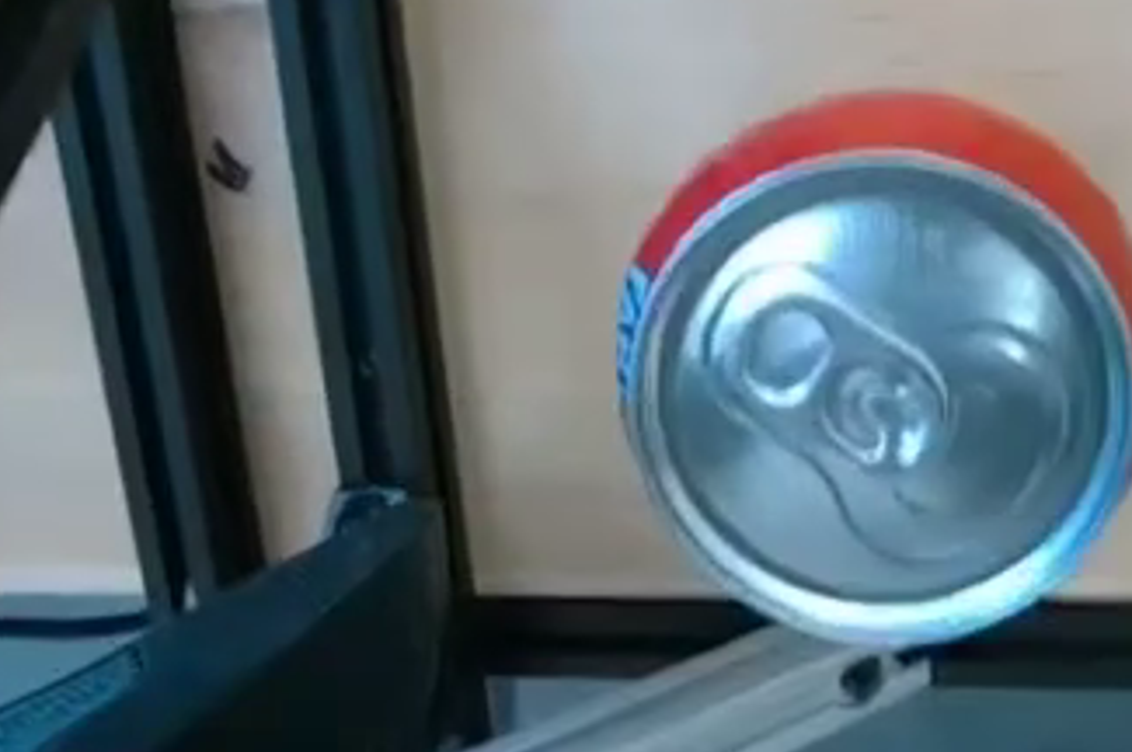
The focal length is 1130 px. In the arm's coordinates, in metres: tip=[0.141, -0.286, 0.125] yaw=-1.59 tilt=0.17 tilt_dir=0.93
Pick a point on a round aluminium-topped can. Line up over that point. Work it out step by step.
Round aluminium-topped can: at (893, 322)
Spot straight below the gripper: (848, 497)
Error right in the image ≈ 0.005 m
Error up in the image ≈ 0.020 m
Image right, in the arm's axes = (cos(yaw), sin(yaw)) = (cos(-1.59), sin(-1.59)) = (-0.019, -1.000)
Image up, in the arm's axes = (-sin(yaw), cos(yaw)) = (1.000, -0.019)
Move = error right × image right + error up × image up = 0.005 × (-0.019, -1.000) + 0.020 × (1.000, -0.019) = (0.020, -0.005) m
New position = tip + move = (0.141, -0.286) + (0.020, -0.005) = (0.161, -0.291) m
Length of the move = √(0.020² + (-0.005)²) = 0.021 m
Lined up already (within 0.02 m)? 0.021 ≥ 0.02, so no
